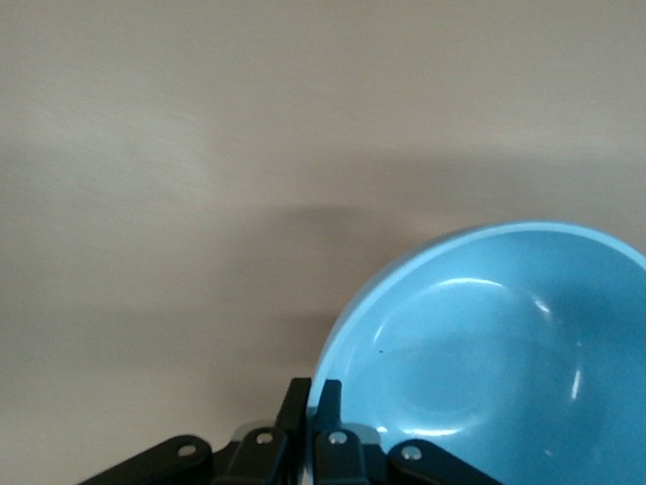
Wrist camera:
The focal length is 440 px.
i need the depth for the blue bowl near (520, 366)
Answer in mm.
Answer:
Approximately 182 mm.
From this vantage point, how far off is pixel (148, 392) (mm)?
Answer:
Approximately 238 mm.
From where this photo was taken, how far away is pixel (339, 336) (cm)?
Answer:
Approximately 14.0 cm.
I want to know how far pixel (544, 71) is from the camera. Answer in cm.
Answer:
Approximately 21.6 cm.
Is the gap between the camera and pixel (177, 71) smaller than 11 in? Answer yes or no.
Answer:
Yes.
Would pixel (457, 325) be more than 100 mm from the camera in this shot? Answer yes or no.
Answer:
Yes.
